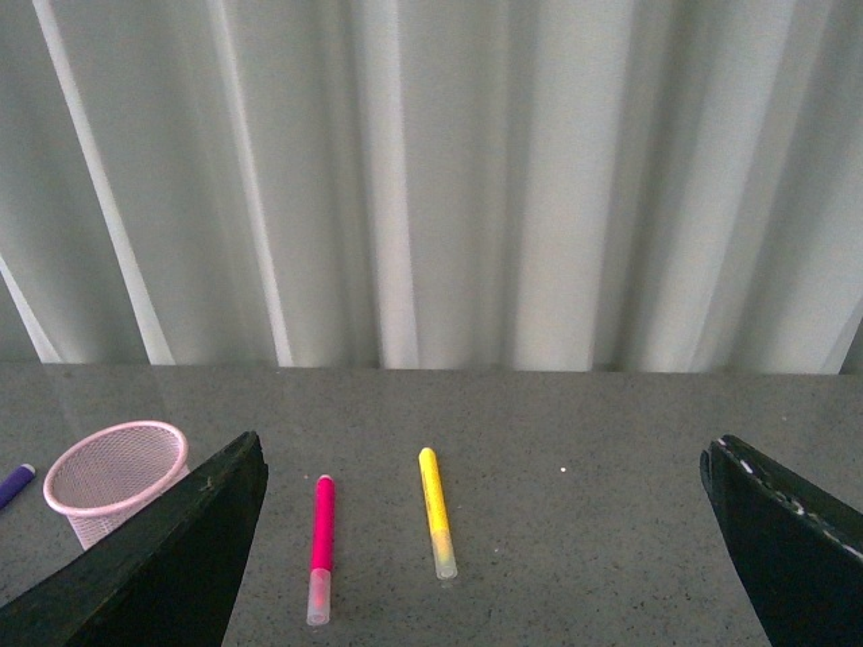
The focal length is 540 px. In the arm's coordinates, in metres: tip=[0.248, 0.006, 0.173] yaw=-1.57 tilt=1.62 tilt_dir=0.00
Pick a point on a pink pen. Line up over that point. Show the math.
Pink pen: pixel (325, 498)
Spot straight below the gripper: below the picture
Gap right in the picture ≈ -0.106 m
Gap up in the picture ≈ 0.264 m
Picture right, in the arm's axes = (cos(yaw), sin(yaw)) = (cos(-1.57), sin(-1.57)) = (0.001, -1.000)
Picture up, in the arm's axes = (-sin(yaw), cos(yaw)) = (1.000, 0.001)
Move = gap right · picture right + gap up · picture up = -0.106 · (0.001, -1.000) + 0.264 · (1.000, 0.001) = (0.264, 0.106) m
Goal = tip + move = (0.248, 0.006) + (0.264, 0.106) = (0.512, 0.112) m
Distance to move = √(0.264² + 0.106²) = 0.284 m
Already lined up (within 0.02 m)? 0.284 ≥ 0.02, so no
